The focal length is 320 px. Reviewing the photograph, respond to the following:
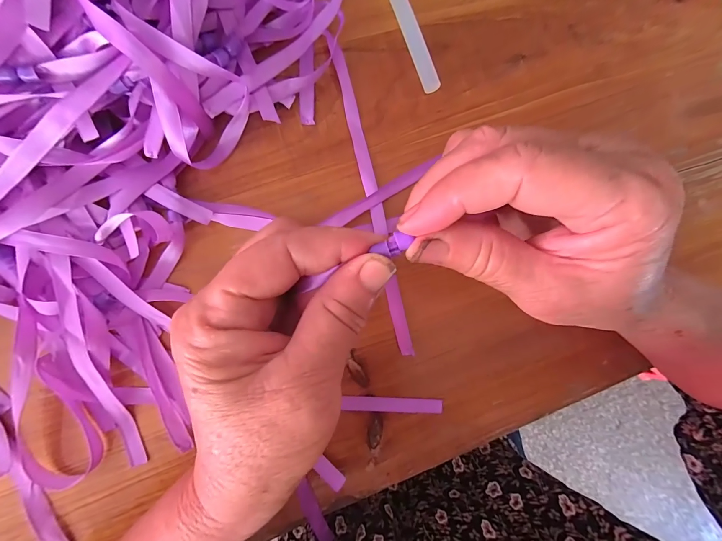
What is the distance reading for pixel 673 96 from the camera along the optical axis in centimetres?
25.8

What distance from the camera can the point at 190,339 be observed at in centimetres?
10.5

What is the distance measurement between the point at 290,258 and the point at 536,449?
1.256 metres

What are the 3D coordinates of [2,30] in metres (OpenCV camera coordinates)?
(-0.167, -0.112, 0.149)

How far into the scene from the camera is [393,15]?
225mm

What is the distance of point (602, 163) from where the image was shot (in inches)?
3.78

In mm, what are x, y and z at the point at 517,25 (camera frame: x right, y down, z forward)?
(119, -186, 242)

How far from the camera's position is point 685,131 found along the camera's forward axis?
25.5 centimetres

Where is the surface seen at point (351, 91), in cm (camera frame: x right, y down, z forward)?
(-0.6, -12.2, 21.8)

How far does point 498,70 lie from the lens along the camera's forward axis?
0.238 meters

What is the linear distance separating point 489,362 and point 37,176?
0.300 metres

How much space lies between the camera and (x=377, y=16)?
8.85 inches

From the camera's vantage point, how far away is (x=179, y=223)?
19.3 centimetres

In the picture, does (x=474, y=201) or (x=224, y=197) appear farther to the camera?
(x=224, y=197)

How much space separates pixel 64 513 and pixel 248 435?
191 millimetres

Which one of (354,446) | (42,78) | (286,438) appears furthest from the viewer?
(354,446)

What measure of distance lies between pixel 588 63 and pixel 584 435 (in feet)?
4.066

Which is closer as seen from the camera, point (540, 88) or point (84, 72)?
point (84, 72)

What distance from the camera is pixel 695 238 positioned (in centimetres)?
26.6

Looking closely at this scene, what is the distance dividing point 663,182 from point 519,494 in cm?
27.9

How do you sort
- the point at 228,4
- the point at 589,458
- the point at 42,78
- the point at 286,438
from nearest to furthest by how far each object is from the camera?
the point at 286,438 < the point at 42,78 < the point at 228,4 < the point at 589,458

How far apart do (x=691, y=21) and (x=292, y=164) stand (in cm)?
35.2

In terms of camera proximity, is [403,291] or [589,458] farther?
[589,458]
